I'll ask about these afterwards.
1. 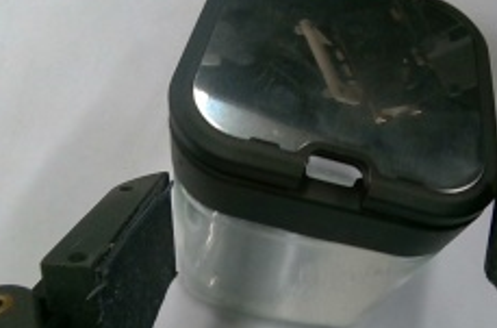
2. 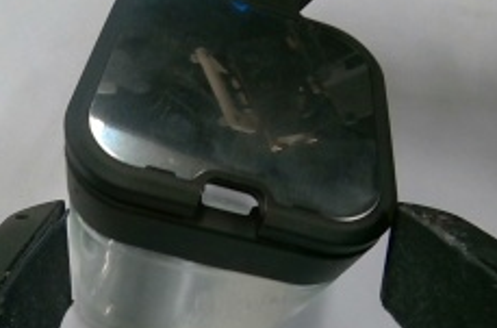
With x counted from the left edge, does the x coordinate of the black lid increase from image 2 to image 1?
yes

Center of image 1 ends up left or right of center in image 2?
left

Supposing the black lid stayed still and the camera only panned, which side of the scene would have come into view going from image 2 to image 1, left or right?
left

